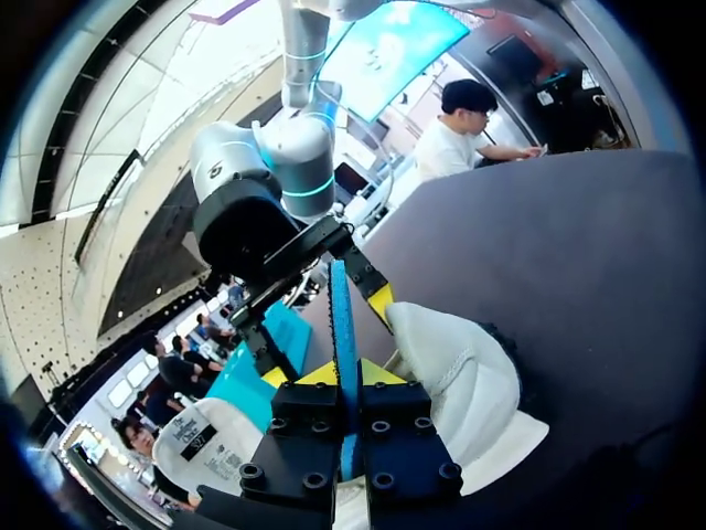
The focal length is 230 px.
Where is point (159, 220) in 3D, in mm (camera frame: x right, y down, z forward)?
(-5004, -1299, 4467)

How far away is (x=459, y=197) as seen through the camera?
0.462 metres

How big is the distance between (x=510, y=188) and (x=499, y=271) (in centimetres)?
18.3

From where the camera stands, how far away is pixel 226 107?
391.1 cm

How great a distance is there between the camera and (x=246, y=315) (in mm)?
187

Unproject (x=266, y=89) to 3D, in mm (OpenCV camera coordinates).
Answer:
(-2130, -4517, 4284)

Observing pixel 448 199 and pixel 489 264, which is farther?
pixel 448 199

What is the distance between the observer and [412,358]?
0.086m

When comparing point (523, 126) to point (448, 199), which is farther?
point (523, 126)

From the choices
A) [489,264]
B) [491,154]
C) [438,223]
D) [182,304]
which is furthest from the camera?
[182,304]

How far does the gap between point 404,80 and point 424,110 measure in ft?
8.473

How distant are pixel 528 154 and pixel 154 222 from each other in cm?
698.1

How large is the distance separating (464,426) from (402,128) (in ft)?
15.725

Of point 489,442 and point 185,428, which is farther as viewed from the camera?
point 185,428

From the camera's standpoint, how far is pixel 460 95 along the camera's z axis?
2.229ft

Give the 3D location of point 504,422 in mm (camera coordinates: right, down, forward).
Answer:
(78, 77, 80)

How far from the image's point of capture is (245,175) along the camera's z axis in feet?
0.678

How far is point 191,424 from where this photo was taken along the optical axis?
4.08 inches

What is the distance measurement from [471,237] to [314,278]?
2.207 metres

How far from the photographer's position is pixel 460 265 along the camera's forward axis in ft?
0.980

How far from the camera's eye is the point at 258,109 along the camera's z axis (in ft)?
15.204

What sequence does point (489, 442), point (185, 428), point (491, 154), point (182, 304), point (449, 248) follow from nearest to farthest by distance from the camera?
point (489, 442) < point (185, 428) < point (449, 248) < point (491, 154) < point (182, 304)

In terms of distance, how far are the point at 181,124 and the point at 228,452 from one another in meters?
5.967
